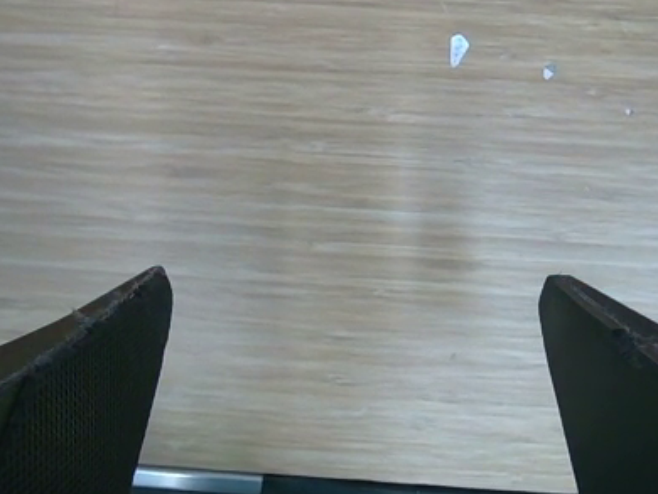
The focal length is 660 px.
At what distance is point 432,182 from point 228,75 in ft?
0.386

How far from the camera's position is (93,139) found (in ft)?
1.139

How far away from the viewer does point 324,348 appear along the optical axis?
343mm

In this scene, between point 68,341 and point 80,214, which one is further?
point 80,214

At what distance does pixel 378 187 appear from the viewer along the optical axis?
0.334 m

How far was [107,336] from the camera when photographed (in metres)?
0.117

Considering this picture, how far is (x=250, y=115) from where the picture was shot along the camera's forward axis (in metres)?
0.338

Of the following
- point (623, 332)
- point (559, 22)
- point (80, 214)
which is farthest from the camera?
point (80, 214)

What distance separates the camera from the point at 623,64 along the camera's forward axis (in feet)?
1.042

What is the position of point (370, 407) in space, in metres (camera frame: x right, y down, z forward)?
(0.022, 0.081, 0.342)

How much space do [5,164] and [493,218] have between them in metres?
0.253

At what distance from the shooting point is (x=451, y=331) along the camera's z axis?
1.100 feet

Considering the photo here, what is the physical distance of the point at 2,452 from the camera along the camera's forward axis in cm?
8.5

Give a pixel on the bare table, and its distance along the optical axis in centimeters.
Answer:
(258, 140), 33.9 centimeters

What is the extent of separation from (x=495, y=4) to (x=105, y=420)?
283mm

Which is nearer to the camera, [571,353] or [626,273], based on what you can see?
[571,353]

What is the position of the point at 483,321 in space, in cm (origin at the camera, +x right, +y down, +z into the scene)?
(7.8, 3.7, 33.3)

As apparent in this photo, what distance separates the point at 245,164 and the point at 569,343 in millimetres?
237
